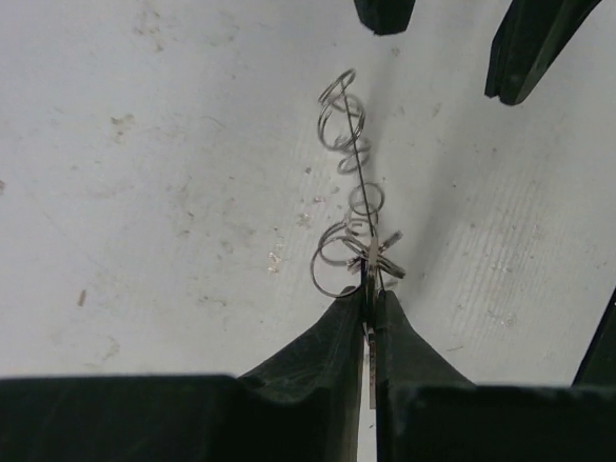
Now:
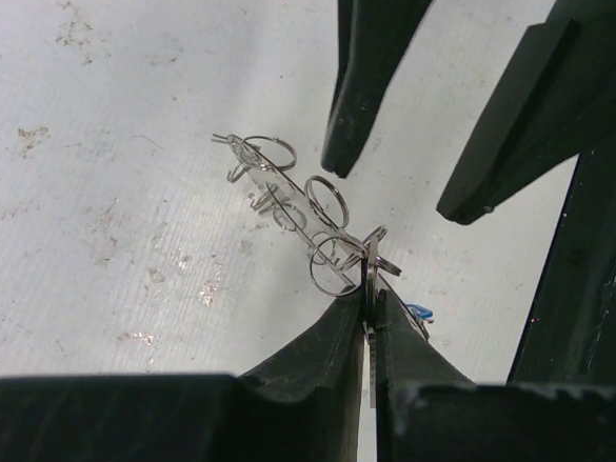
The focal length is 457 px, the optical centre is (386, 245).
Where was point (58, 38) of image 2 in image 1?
[134, 29]
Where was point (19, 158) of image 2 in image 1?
[114, 143]
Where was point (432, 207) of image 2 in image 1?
[499, 177]
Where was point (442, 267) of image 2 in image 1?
[509, 243]
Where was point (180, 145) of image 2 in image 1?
[242, 123]
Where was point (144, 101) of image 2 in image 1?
[208, 82]
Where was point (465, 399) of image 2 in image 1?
on the gripper
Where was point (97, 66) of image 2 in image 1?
[167, 53]
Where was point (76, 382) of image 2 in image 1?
on the gripper
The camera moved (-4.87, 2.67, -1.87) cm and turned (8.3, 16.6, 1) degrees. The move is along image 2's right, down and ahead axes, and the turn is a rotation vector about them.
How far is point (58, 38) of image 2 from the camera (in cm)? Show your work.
Same point in image 1: (134, 29)
Lens distortion: small
With the camera's turn undone = (134, 29) rotated by (-8.3, -16.6, -1) degrees = (-57, 72)
Disparity in x = -57 − 58 = -115 px
Pixels from centre = -57 − 386 = -443 px
Depth = (focal length × move right − pixels from centre × move ahead) ÷ disparity = (457 × (-4.87) − (-443) × (-1.87)) ÷ (-115) = (-2225.59 − 828.41) ÷ (-115) = -3054 ÷ (-115) = 26.6 cm
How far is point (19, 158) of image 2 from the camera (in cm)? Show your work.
Same point in image 1: (114, 143)
Lens distortion: too large to triangulate
Depth ≈ 26.2 cm
